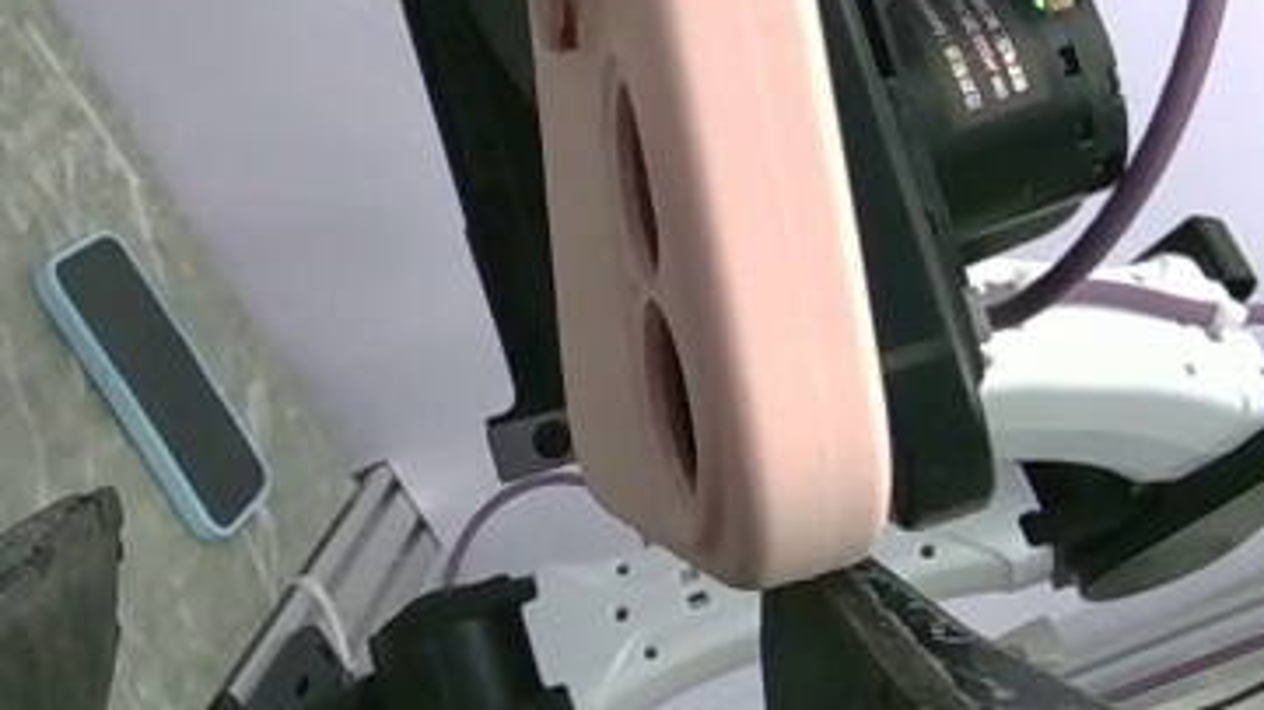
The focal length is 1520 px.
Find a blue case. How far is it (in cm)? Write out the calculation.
Position in the image: (152, 379)
Endpoints: (66, 245), (248, 528)
Apparent size = sqrt((248 - 66)^2 + (528 - 245)^2) = 336 px
True size ≈ 15.8 cm
Depth = focal length * true size / apparent size = 1520 * 15.8 / 336 = 71.5 cm
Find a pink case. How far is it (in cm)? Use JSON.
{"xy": [695, 33], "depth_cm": 10.3}
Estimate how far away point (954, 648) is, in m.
0.104
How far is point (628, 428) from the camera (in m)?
0.130
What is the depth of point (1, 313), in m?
0.646
